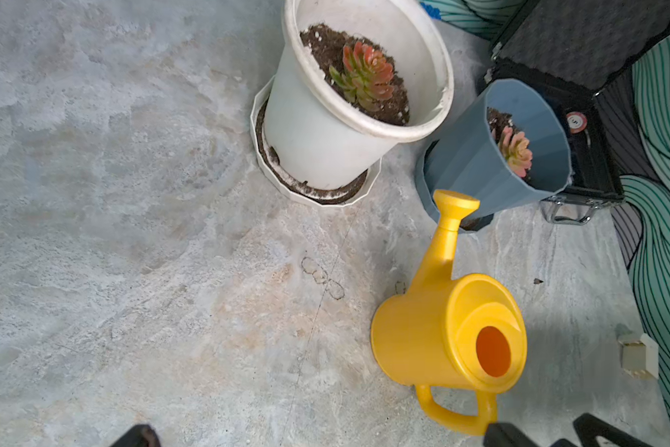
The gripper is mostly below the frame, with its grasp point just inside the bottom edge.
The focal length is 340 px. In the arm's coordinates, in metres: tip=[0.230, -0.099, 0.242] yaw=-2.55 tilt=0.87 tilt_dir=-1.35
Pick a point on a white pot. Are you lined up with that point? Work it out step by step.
White pot: pixel (326, 140)
Going straight down, the gripper lands at: (218, 391)
Gap right in the picture ≈ 0.064 m
Gap up in the picture ≈ 0.199 m
Picture right, in the arm's axes = (cos(yaw), sin(yaw)) = (cos(-2.55), sin(-2.55)) = (-0.830, -0.558)
Picture up, in the arm's axes = (-sin(yaw), cos(yaw)) = (0.558, -0.830)
Move = gap right × picture right + gap up × picture up = 0.064 × (-0.830, -0.558) + 0.199 × (0.558, -0.830) = (0.058, -0.201) m
Goal = tip + move = (0.230, -0.099) + (0.058, -0.201) = (0.288, -0.300) m
Distance to move = √(0.058² + (-0.201)²) = 0.209 m
Lined up (within 0.02 m)? 0.209 ≥ 0.02, so no
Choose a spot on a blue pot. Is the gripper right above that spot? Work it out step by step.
Blue pot: pixel (460, 165)
Going straight down, the gripper lands at: (218, 391)
Gap right in the picture ≈ 0.245 m
Gap up in the picture ≈ 0.228 m
Picture right, in the arm's axes = (cos(yaw), sin(yaw)) = (cos(-2.55), sin(-2.55)) = (-0.830, -0.558)
Picture up, in the arm's axes = (-sin(yaw), cos(yaw)) = (0.558, -0.830)
Move = gap right × picture right + gap up × picture up = 0.245 × (-0.830, -0.558) + 0.228 × (0.558, -0.830) = (-0.076, -0.326) m
Goal = tip + move = (0.230, -0.099) + (-0.076, -0.326) = (0.154, -0.425) m
Distance to move = √((-0.076)² + (-0.326)²) = 0.335 m
Lined up (within 0.02 m)? 0.335 ≥ 0.02, so no
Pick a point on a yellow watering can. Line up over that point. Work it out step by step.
Yellow watering can: pixel (446, 329)
Going straight down, the gripper lands at: (218, 391)
Gap right in the picture ≈ 0.165 m
Gap up in the picture ≈ 0.045 m
Picture right, in the arm's axes = (cos(yaw), sin(yaw)) = (cos(-2.55), sin(-2.55)) = (-0.830, -0.558)
Picture up, in the arm's axes = (-sin(yaw), cos(yaw)) = (0.558, -0.830)
Move = gap right × picture right + gap up × picture up = 0.165 × (-0.830, -0.558) + 0.045 × (0.558, -0.830) = (-0.112, -0.129) m
Goal = tip + move = (0.230, -0.099) + (-0.112, -0.129) = (0.118, -0.228) m
Distance to move = √((-0.112)² + (-0.129)²) = 0.171 m
Already lined up (within 0.02 m)? 0.171 ≥ 0.02, so no
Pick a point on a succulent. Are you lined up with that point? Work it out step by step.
Succulent: pixel (363, 81)
Going straight down, the gripper lands at: (218, 391)
Gap right in the picture ≈ 0.096 m
Gap up in the picture ≈ 0.257 m
Picture right, in the arm's axes = (cos(yaw), sin(yaw)) = (cos(-2.55), sin(-2.55)) = (-0.830, -0.558)
Picture up, in the arm's axes = (-sin(yaw), cos(yaw)) = (0.558, -0.830)
Move = gap right × picture right + gap up × picture up = 0.096 × (-0.830, -0.558) + 0.257 × (0.558, -0.830) = (0.064, -0.267) m
Goal = tip + move = (0.230, -0.099) + (0.064, -0.267) = (0.294, -0.366) m
Distance to move = √(0.064² + (-0.267)²) = 0.275 m
Lined up (within 0.02 m)? 0.275 ≥ 0.02, so no
